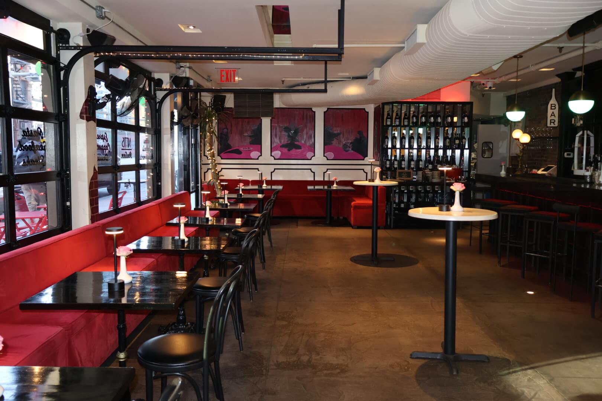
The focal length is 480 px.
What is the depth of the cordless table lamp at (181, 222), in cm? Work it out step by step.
Edge pixels: (179, 202), (181, 241)
Actual size ≈ 35.0 cm
Size in the image = sqrt((181 - 179)^2 + (241 - 202)^2) = 39 px
Depth = focal length * actual size / size in the image = 480 * 35.0 / 39 = 430.8 cm
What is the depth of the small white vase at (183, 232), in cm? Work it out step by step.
Edge pixels: (180, 223), (185, 241)
Actual size ≈ 17.1 cm
Size in the image = sqrt((185 - 180)^2 + (241 - 223)^2) = 19 px
Depth = focal length * actual size / size in the image = 480 * 17.1 / 19 = 432.0 cm
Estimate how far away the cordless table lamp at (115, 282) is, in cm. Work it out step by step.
Edge pixels: (114, 227), (115, 292)
Actual size ≈ 40.2 cm
Size in the image = sqrt((115 - 114)^2 + (292 - 227)^2) = 65 px
Depth = focal length * actual size / size in the image = 480 * 40.2 / 65 = 296.9 cm
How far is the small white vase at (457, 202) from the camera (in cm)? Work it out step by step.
Edge pixels: (455, 191), (459, 212)
Actual size ≈ 16.1 cm
Size in the image = sqrt((459 - 455)^2 + (212 - 191)^2) = 21 px
Depth = focal length * actual size / size in the image = 480 * 16.1 / 21 = 368.0 cm
